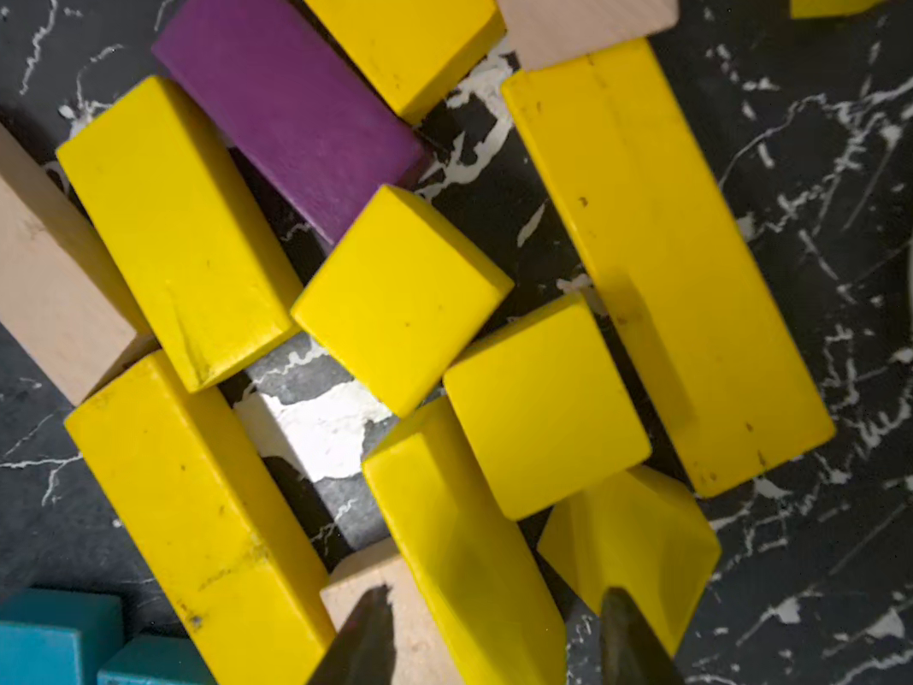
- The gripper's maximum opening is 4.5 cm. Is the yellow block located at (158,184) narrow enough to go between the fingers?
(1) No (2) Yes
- (2)
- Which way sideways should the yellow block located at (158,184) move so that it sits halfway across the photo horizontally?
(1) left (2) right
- (2)
